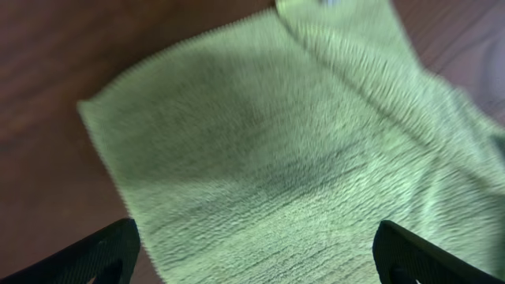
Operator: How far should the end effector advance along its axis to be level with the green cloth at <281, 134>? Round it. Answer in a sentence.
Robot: The approach depth from the fingertips to the green cloth at <281, 134> is about 4 in.
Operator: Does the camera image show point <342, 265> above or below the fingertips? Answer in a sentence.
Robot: In the camera image, point <342, 265> is below the fingertips.
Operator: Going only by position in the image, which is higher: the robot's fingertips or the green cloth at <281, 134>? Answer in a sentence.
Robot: The green cloth at <281, 134> is higher in the image.
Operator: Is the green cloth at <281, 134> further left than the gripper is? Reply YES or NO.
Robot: NO.
